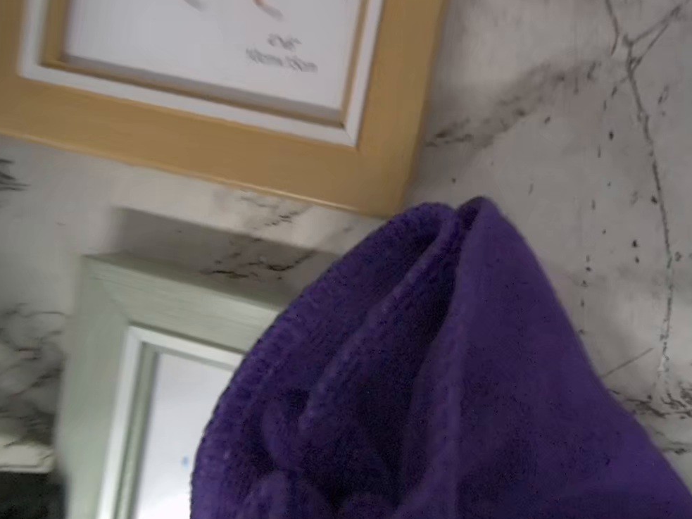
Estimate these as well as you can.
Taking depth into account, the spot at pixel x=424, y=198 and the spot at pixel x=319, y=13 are 59 mm apart.
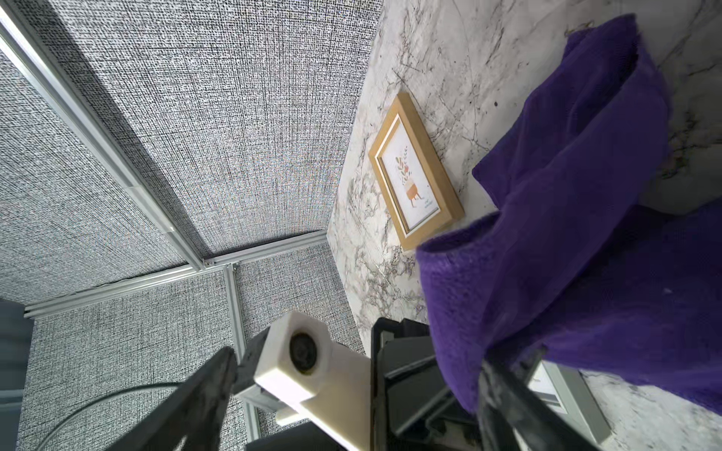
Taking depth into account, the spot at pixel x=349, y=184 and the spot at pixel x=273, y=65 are 309 mm apart.
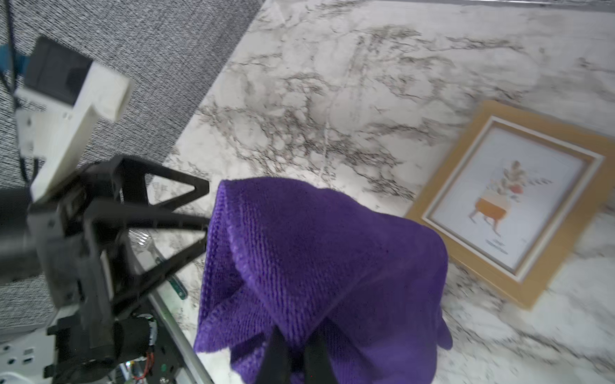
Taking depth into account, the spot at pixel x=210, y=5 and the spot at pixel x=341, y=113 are 422 mm apart.
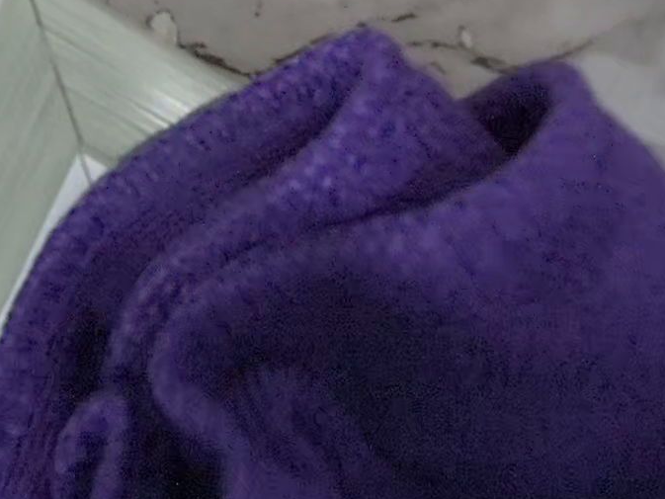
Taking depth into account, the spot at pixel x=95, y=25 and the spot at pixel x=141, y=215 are 28 mm apart.
